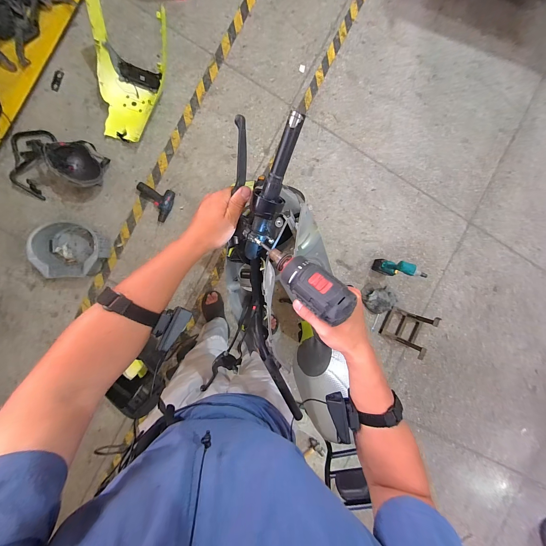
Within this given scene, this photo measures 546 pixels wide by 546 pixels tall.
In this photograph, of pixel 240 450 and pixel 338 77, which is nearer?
pixel 240 450

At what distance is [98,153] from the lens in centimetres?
127.5

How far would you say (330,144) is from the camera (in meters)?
1.476

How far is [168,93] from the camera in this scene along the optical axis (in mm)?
1324

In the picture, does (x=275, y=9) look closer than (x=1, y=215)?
No

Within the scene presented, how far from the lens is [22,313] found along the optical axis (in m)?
1.289

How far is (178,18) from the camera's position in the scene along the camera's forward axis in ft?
4.302

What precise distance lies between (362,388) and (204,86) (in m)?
1.684

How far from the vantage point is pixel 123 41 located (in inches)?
50.63

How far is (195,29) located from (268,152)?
770mm

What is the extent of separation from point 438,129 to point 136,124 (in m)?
1.880

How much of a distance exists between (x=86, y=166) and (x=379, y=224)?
5.689 ft

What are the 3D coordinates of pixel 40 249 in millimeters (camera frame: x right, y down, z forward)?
(-1163, -119, 1187)

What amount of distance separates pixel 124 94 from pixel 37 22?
44.0cm

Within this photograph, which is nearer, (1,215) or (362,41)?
(1,215)

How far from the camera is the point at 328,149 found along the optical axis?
1.474 metres

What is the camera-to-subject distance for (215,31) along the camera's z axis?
1.355m

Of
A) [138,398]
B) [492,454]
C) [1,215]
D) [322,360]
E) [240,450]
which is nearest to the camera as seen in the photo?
[240,450]

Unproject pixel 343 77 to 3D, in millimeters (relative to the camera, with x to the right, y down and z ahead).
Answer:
(437, -1213, 1469)

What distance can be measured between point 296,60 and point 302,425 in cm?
227.1

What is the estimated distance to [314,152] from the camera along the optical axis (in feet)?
4.888

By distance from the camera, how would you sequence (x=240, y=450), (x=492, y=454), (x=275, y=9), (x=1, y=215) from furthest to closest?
(x=492, y=454) > (x=275, y=9) > (x=1, y=215) > (x=240, y=450)

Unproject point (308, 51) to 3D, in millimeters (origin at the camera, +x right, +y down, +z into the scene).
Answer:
(214, -1329, 1425)
